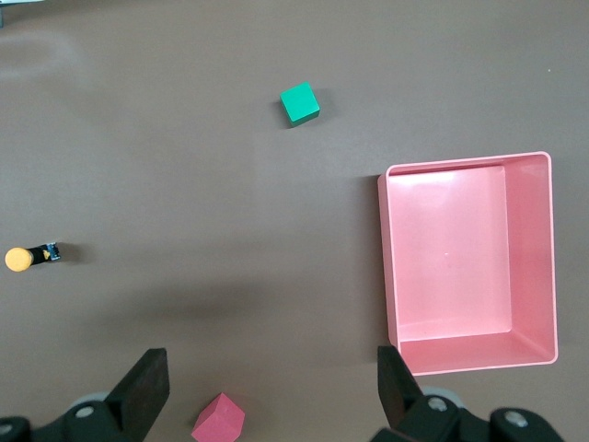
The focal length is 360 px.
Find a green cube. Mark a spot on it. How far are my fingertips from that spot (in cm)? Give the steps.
Where the fingertips would meet: pixel (273, 352), depth: about 16.4 cm
Green cube: pixel (299, 101), depth: about 55.9 cm
Ahead = object depth - fingertip depth = 55.9 - 16.4 = 39.5 cm
Right of the fingertips: about 1.5 cm
Down from the fingertips: about -24.9 cm
Total distance = sqrt(ahead^2 + right^2 + down^2) = sqrt(39.5^2 + 1.5^2 + (-24.9)^2) = 46.7 cm
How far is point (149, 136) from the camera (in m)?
0.615
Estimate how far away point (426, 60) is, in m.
0.598
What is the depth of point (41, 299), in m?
0.641
